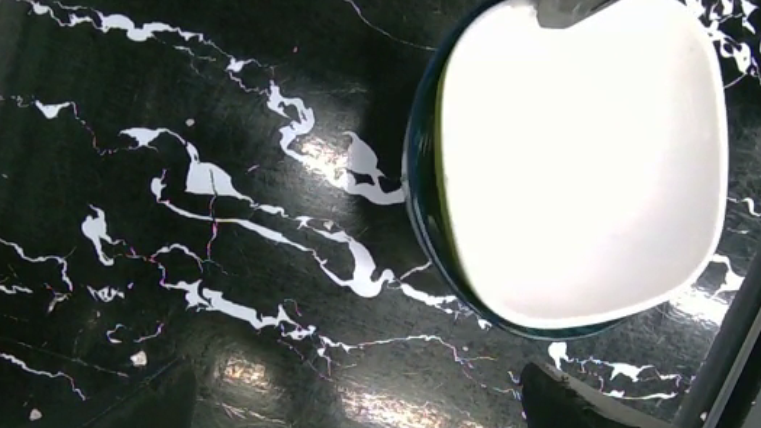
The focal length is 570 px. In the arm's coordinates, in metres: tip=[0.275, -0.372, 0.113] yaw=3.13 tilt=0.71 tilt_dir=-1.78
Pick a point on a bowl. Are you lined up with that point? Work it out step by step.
Bowl: pixel (583, 160)
Going straight down, the gripper lands at: (323, 301)
Gap right in the image ≈ 0.078 m
Gap up in the image ≈ 0.058 m
Image right, in the arm's axes = (cos(yaw), sin(yaw)) = (cos(3.13), sin(3.13)) = (-1.000, 0.012)
Image up, in the arm's axes = (-sin(yaw), cos(yaw)) = (-0.012, -1.000)
Move = gap right * image right + gap up * image up = 0.078 * (-1.000, 0.012) + 0.058 * (-0.012, -1.000) = (-0.079, -0.057) m
Target = tip + move = (0.275, -0.372) + (-0.079, -0.057) = (0.196, -0.429) m
Distance to move = sqrt((-0.079)^2 + (-0.057)^2) = 0.097 m
Lined up (within 0.02 m)? 0.097 >= 0.02, so no
